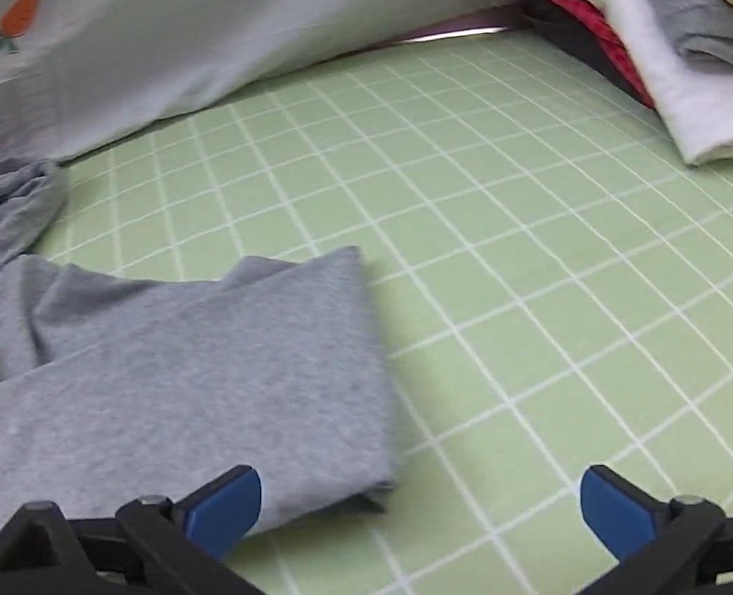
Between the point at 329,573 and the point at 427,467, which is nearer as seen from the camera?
the point at 329,573

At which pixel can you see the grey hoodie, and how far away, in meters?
[147, 375], 0.227 meters

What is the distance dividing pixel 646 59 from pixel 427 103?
7.18 inches

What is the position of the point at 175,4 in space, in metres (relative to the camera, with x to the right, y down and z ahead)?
(-0.167, -0.250, 0.378)

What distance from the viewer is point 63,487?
18.0 centimetres

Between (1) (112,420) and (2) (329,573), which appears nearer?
(2) (329,573)

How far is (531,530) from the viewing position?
17.9 centimetres

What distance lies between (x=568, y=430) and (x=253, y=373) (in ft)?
0.456

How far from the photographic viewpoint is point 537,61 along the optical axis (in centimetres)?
48.1

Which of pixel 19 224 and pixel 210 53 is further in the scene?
pixel 210 53

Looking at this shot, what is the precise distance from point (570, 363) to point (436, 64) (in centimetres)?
35.7

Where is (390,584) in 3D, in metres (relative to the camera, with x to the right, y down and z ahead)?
(0.007, 0.103, 0.171)

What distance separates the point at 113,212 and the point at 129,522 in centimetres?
32.5

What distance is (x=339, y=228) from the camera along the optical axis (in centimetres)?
30.9

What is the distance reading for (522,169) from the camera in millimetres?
341

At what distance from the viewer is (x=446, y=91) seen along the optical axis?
42.9 cm

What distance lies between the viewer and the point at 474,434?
21.0cm

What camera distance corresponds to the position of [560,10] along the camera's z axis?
0.442 meters
